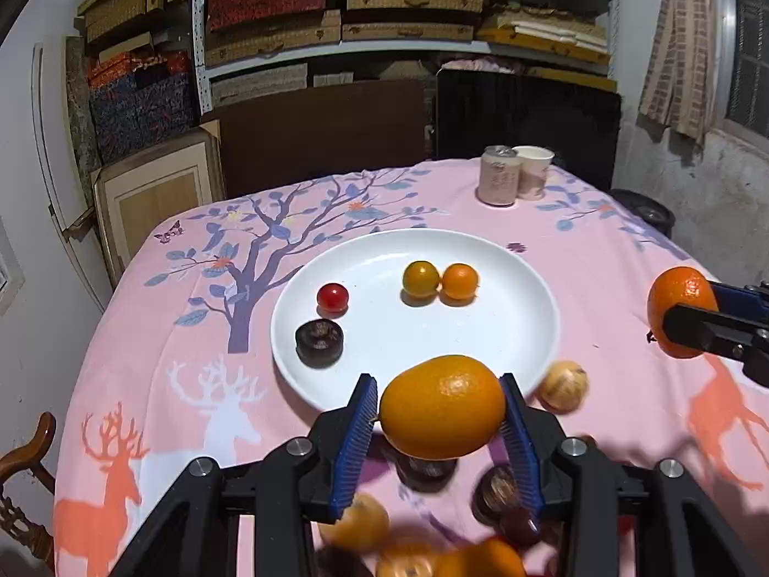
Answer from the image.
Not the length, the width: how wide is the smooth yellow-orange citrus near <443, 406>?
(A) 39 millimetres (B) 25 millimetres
(A)
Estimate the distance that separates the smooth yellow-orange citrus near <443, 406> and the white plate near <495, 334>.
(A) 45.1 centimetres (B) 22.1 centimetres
(B)
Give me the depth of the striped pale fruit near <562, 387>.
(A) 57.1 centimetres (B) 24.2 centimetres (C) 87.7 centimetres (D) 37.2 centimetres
(B)
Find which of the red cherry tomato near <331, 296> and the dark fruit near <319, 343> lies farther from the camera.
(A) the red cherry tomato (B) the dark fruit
(A)
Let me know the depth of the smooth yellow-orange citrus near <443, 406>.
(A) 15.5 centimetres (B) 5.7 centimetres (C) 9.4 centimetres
(C)
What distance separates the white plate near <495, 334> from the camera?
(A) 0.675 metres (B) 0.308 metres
(B)
